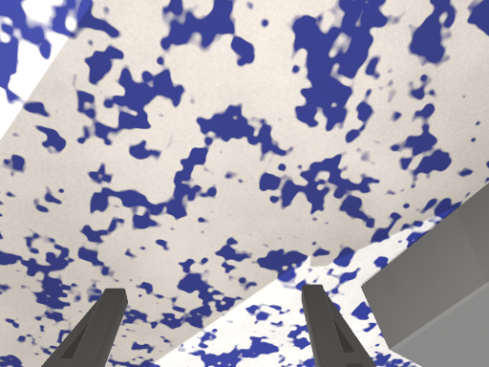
<question>sideways offset the surface at (x=153, y=126) vs gripper
In centimeters, please.</question>
<answer>Left by 1.6 centimetres.</answer>
<question>Is the gripper lined up with the surface at (x=166, y=346) to within 2 centimetres?
[1] No
[2] Yes</question>
<answer>1</answer>
<question>If I want the jaws centered on the surface at (x=153, y=126) vertically in the wrist view, how far up or down do I go?
[1] down by 6.0 centimetres
[2] up by 6.0 centimetres</question>
<answer>2</answer>
<question>Tell me whether the hand should shift up or down, as the wrist camera sees it, to point at the surface at (x=111, y=147).
[1] up
[2] down</question>
<answer>1</answer>
<question>For the surface at (x=111, y=147), what's the left/right correction for the gripper?
[1] right by 3.0 centimetres
[2] left by 3.0 centimetres</question>
<answer>2</answer>
